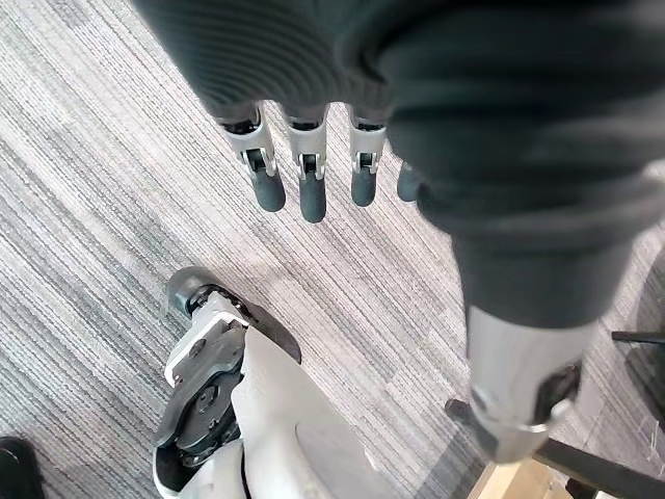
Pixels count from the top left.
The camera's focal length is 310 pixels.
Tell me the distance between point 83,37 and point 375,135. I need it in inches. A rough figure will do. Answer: About 20 in, straight-line.
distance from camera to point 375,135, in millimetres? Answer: I'd estimate 136 mm.
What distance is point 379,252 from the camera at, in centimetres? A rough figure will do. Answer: Point 379,252 sits about 49 cm away.
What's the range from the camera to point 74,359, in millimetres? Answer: Its depth is about 379 mm.
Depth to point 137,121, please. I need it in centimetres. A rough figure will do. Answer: About 42 cm from the camera.
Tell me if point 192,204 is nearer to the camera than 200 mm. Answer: no
